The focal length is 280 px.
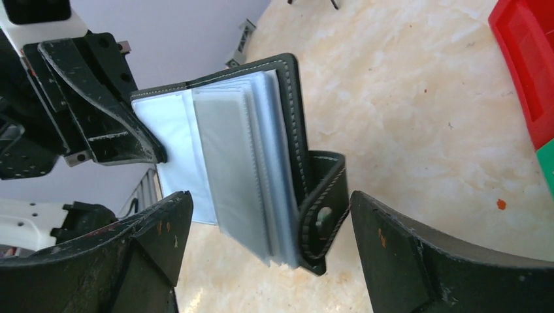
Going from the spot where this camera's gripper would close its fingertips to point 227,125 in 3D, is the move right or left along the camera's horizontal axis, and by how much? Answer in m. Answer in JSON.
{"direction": "left", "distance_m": 0.021}

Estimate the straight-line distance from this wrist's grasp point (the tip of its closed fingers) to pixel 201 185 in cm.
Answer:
6.3

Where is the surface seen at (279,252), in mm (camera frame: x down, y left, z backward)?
(47, -1, -141)

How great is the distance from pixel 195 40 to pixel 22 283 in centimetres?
73.0

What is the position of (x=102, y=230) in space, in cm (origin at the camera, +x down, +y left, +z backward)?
(2.4, 5.8, -9.3)

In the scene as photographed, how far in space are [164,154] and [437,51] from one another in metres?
0.265

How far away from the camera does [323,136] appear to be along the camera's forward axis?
1.087 feet

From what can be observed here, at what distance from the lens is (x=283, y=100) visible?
0.120 m

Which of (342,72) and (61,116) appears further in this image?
(342,72)

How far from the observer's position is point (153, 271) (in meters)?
0.101

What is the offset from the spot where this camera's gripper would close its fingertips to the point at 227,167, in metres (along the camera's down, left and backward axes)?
(-0.015, 0.024, -0.010)

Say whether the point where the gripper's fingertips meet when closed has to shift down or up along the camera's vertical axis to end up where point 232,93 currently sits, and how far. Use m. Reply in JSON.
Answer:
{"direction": "up", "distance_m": 0.050}

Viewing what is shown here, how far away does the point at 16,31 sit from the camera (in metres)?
0.207

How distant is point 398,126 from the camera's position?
0.264 meters

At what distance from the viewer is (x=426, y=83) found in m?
0.263

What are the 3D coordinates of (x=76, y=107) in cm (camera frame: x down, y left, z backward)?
(-4.0, 15.8, -22.1)

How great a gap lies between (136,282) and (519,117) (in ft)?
0.816

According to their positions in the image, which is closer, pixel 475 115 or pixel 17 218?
pixel 475 115

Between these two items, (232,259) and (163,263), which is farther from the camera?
(232,259)

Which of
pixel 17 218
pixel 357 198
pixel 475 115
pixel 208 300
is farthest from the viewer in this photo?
pixel 17 218

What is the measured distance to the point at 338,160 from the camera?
13.2cm

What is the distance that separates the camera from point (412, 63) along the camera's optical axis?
0.936 ft

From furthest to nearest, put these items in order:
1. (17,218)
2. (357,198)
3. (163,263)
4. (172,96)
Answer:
(17,218) > (172,96) > (357,198) > (163,263)

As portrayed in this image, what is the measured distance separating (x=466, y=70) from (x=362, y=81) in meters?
0.108

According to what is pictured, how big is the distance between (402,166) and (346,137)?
2.99 inches

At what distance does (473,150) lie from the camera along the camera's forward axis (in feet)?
0.678

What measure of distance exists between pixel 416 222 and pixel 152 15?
0.716 metres
